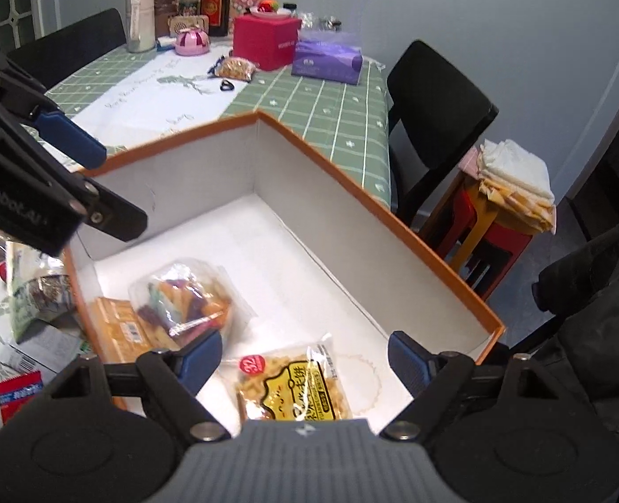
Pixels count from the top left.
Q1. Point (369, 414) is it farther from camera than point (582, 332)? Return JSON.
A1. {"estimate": false}

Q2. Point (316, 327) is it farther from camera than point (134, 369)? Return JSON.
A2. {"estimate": true}

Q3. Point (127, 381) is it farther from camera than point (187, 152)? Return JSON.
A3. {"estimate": false}

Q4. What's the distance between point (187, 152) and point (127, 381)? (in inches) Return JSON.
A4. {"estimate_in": 10.0}

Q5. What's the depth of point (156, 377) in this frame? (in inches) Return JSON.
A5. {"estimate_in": 3.0}

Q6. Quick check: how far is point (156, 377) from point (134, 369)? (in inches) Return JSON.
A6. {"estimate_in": 0.5}

